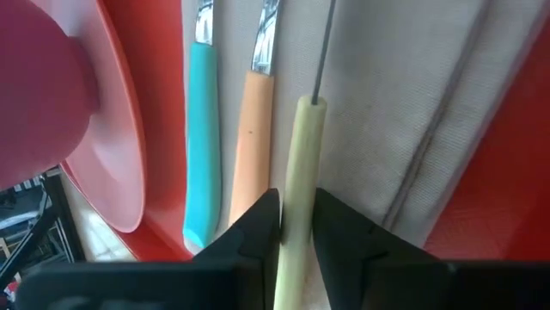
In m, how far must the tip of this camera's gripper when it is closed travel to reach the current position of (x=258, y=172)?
0.02

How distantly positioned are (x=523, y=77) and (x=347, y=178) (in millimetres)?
54

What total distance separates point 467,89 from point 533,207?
0.111 ft

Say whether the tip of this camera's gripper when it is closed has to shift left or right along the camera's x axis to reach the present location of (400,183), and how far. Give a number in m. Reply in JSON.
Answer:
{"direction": "right", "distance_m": 0.028}

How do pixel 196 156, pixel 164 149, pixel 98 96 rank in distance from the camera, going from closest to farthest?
1. pixel 196 156
2. pixel 164 149
3. pixel 98 96

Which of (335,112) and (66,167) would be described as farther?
(66,167)

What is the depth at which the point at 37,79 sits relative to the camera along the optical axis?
0.17 meters

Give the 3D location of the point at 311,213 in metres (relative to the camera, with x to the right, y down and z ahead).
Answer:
(0.012, 0.020, 0.094)

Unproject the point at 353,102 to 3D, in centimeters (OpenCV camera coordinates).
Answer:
(2.5, -1.6, 8.8)

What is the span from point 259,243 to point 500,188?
0.210 ft

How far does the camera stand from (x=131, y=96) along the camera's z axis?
158mm

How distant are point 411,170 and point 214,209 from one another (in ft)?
0.34

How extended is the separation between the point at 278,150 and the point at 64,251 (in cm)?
67.4

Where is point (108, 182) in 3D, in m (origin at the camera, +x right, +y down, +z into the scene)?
(-0.168, 0.030, 0.280)

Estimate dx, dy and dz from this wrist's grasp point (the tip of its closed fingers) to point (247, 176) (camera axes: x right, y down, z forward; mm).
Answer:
(-22, -9, 10)

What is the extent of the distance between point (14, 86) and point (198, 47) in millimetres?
126

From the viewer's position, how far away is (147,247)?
24.9 cm

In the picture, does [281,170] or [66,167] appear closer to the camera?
[281,170]

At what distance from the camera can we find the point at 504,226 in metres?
0.07

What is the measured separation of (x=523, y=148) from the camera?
67 mm

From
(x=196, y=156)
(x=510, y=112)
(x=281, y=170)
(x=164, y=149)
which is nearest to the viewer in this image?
(x=510, y=112)

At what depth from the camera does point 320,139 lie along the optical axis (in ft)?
0.29

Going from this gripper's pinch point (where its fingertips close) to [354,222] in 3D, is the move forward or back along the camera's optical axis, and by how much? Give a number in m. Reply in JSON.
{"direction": "back", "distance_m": 0.036}

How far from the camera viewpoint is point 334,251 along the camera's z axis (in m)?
0.08

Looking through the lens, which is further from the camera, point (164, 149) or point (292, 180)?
point (164, 149)

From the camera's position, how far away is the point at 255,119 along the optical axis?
11.0 centimetres

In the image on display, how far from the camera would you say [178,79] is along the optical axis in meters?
0.15
